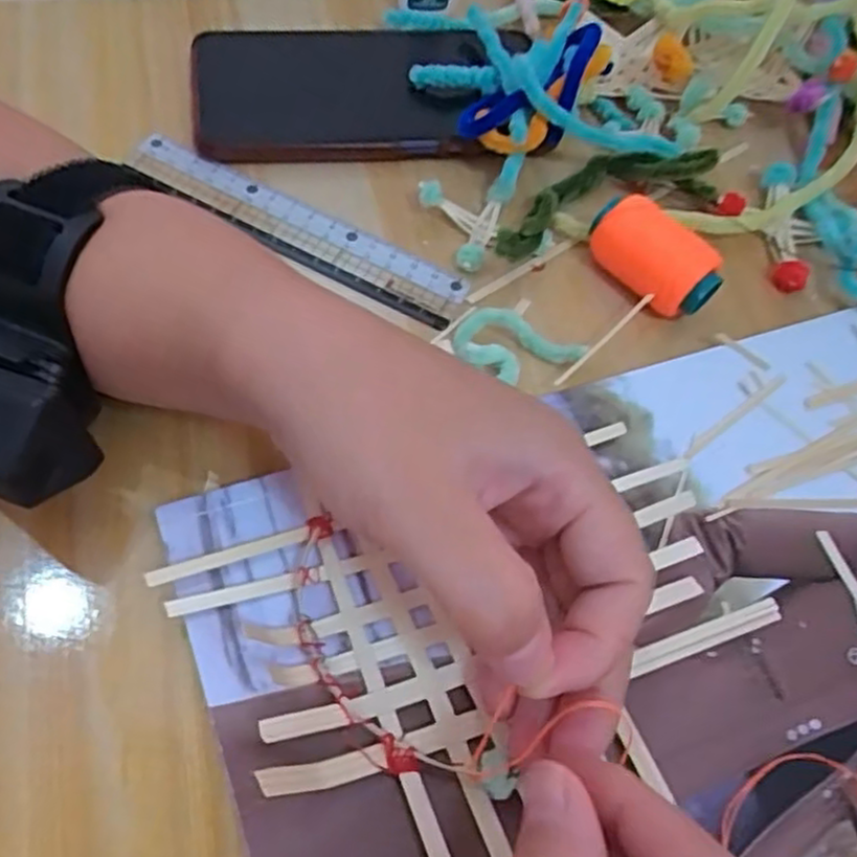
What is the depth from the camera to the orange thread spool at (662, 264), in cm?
30.2
